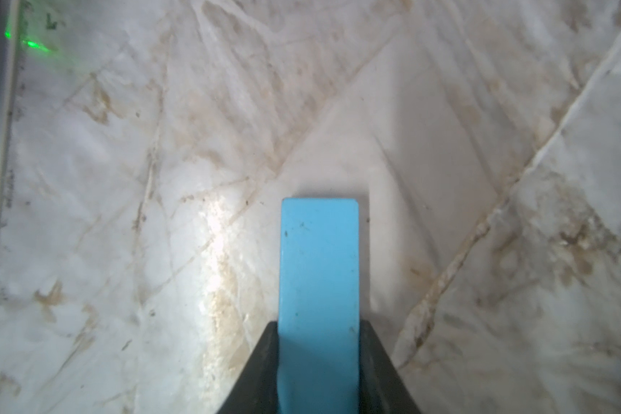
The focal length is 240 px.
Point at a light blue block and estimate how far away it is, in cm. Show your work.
Position in the image: (320, 255)
Opposite edges: (279, 306), (359, 306)
Size in the image = 359 - 279 = 80 px
Actual size ~ 2.8 cm
Distance = focal length * actual size / size in the image = 240 * 2.8 / 80 = 8.4 cm
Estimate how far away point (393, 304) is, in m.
0.10
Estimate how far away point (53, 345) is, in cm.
9.8
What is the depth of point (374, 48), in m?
0.11
